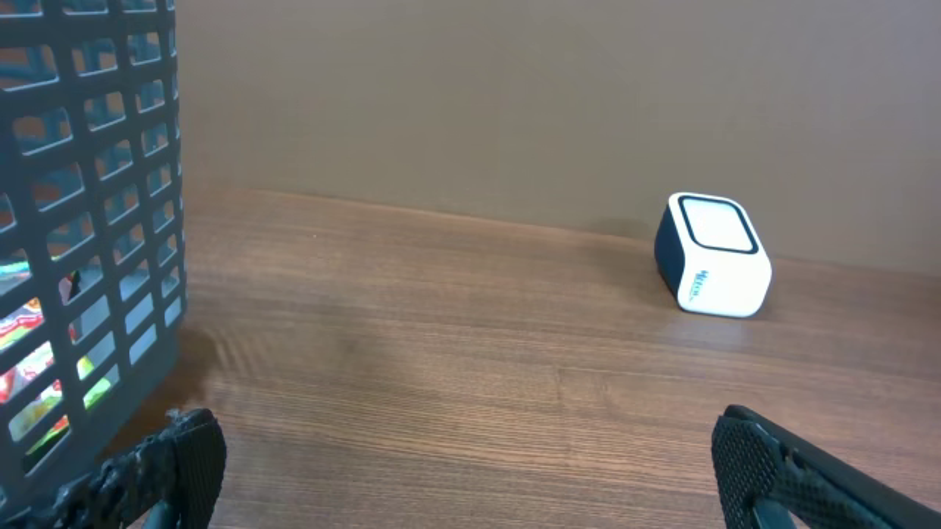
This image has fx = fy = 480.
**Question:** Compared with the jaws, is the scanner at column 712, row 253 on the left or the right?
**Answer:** Right, no doubt.

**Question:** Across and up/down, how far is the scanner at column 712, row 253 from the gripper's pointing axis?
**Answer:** Go 0.237 meters to the right and 0.124 meters down.

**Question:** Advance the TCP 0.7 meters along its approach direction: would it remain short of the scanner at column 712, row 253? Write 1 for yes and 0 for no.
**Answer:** 0

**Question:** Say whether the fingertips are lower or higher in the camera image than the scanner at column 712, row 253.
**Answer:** The fingertips are lower in the camera image.

